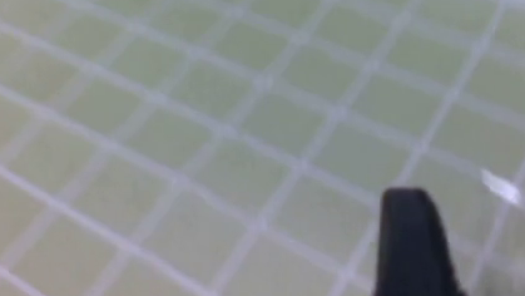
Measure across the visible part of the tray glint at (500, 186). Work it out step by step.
Actual size: about 2.3 cm
Edges: (480, 172), (521, 202)
Size in the image = sqrt((521 - 480)^2 + (202 - 172)^2) = 51 px
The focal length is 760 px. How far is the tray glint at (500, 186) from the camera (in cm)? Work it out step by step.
Distance from the camera = focal length * actual size / size in the image = 760 * 2.3 / 51 = 34.3 cm
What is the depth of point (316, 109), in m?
0.405
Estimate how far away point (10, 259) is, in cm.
35.8
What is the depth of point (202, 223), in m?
0.363
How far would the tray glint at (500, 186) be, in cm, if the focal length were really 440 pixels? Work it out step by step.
Distance from the camera = focal length * actual size / size in the image = 440 * 2.3 / 51 = 19.8 cm
